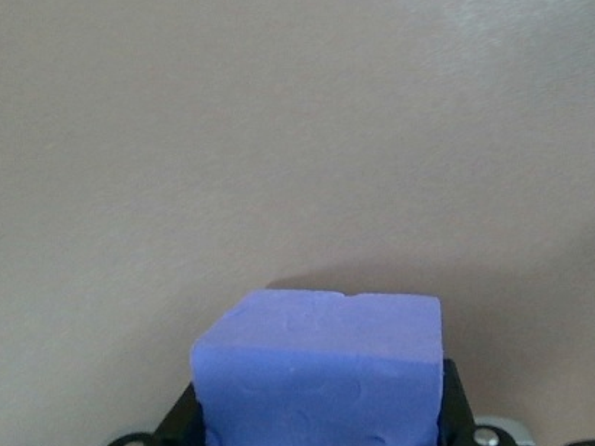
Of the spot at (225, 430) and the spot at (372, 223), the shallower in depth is the spot at (225, 430).
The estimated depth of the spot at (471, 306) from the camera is 18.1 cm.
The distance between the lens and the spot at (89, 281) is 21.1 cm.
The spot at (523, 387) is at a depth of 18.0 cm.
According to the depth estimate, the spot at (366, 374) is 12.6 cm from the camera.
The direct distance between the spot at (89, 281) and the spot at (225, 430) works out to 9.7 cm.
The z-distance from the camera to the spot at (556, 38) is 16.4 cm.
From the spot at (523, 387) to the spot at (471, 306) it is 3.2 cm.
